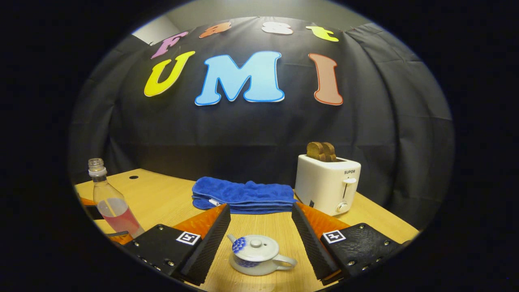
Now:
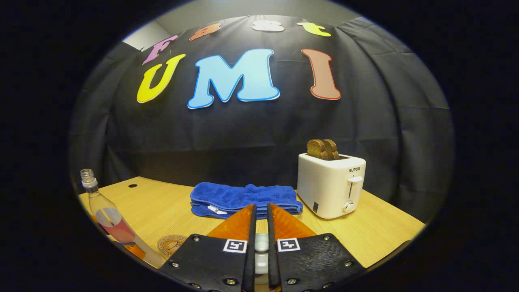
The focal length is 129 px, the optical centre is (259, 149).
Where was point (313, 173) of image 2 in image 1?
[311, 174]
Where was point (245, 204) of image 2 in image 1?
[245, 199]
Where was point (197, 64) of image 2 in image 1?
[206, 62]
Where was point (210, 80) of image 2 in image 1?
[218, 79]
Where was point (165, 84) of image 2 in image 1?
[174, 79]
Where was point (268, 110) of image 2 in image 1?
[272, 111]
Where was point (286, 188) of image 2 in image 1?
[284, 186]
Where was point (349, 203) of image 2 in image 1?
[343, 203]
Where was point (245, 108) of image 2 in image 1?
[250, 108]
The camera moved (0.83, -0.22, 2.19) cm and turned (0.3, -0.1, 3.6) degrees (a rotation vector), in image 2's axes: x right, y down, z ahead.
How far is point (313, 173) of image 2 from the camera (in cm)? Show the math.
In image 1: (311, 174)
Lens distortion: too large to triangulate
Estimated depth ~ 30.2 cm
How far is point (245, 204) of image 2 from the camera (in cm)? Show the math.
In image 1: (245, 199)
Lens distortion: too large to triangulate
Estimated depth ~ 31.2 cm
